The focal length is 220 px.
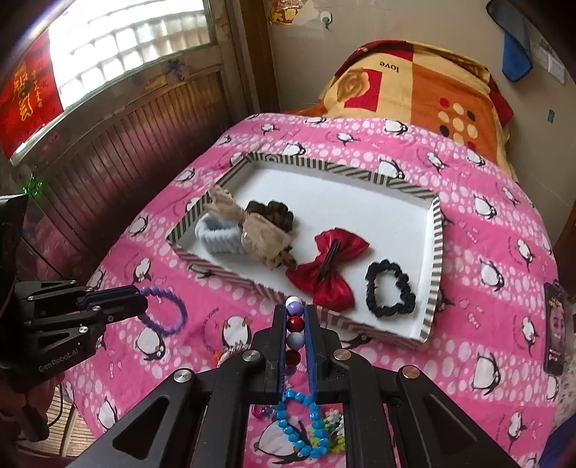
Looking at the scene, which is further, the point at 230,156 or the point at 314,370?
the point at 230,156

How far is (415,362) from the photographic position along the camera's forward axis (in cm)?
18.4

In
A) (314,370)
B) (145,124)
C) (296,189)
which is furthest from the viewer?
(145,124)

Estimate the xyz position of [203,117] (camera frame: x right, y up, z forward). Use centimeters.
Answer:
(-26.6, 42.4, 54.7)

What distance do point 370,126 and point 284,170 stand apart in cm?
22.7

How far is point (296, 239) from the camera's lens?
290 mm

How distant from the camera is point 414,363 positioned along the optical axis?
184mm

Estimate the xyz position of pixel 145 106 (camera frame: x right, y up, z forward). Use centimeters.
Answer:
(-35.4, 36.6, 36.7)

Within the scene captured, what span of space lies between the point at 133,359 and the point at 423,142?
0.621 m

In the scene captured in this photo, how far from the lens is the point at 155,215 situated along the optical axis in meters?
0.354

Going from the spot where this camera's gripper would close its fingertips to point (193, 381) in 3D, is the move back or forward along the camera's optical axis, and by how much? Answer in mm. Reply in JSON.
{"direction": "back", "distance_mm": 72}

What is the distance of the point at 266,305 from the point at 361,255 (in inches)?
5.03

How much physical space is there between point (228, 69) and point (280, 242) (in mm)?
683

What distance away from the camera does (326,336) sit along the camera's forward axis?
92 mm

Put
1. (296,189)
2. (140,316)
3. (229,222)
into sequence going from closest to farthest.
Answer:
(140,316) < (229,222) < (296,189)

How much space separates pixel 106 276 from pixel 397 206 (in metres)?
0.495

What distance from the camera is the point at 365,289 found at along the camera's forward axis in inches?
9.34

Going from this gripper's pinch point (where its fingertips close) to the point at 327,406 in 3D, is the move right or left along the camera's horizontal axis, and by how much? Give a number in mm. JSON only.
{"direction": "right", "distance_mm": 35}

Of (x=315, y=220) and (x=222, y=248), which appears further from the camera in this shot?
(x=315, y=220)

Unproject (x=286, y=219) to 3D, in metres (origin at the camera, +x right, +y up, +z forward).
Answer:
(-0.005, 0.048, 0.289)

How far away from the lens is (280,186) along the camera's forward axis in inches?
14.04

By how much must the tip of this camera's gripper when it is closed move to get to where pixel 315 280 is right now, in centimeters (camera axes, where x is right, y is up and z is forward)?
(2.7, 1.0, 10.6)

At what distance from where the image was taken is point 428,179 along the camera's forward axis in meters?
0.326

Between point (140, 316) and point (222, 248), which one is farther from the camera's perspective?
point (222, 248)

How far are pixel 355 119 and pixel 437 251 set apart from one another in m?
0.369

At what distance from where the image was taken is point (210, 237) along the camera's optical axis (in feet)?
0.818

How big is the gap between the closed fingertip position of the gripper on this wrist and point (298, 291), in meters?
0.116
